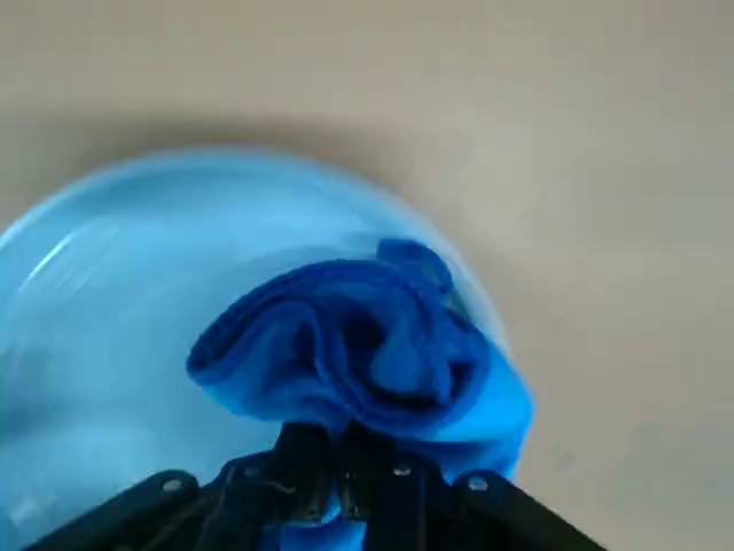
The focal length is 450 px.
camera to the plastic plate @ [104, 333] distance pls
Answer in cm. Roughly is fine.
~16 cm

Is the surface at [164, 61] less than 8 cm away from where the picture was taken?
no

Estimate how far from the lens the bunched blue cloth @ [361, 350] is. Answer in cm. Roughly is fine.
~14 cm

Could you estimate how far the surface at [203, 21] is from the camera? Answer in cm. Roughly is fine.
~15 cm

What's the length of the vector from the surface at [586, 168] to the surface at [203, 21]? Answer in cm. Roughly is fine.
~15 cm

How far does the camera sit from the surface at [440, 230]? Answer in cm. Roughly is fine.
~17 cm

